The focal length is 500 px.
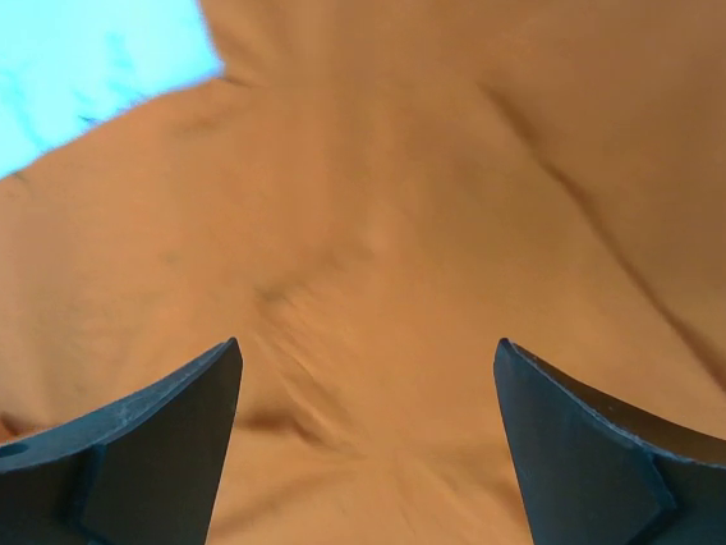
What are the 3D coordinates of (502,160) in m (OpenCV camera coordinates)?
(0.054, -0.043, 0.193)

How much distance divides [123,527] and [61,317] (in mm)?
336

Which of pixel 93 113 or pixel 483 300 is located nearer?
pixel 483 300

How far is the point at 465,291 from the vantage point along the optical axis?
21.3 centimetres

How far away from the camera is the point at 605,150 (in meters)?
0.176

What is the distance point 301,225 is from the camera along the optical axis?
9.66 inches

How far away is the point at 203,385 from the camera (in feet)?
0.388

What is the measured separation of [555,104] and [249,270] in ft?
0.551

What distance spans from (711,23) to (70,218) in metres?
0.351

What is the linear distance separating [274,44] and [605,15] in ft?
0.452

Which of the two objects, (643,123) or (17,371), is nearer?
(643,123)

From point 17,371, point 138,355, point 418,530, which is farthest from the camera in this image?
point 17,371

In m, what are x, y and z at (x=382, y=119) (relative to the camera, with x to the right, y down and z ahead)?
(0.008, -0.065, 0.213)

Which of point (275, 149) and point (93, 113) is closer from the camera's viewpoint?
point (275, 149)

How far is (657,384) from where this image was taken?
0.185 meters

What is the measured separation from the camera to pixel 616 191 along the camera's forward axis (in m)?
0.177

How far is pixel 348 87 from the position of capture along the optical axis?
217mm

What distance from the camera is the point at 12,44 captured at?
1.039 ft

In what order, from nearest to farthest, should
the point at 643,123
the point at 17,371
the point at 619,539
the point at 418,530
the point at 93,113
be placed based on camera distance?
the point at 619,539 < the point at 643,123 < the point at 418,530 < the point at 93,113 < the point at 17,371

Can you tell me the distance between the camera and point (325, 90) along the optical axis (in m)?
0.223

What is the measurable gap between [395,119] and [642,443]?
0.166 meters

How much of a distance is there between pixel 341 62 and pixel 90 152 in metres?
0.182

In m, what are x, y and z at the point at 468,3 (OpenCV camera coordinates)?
(0.039, -0.100, 0.186)
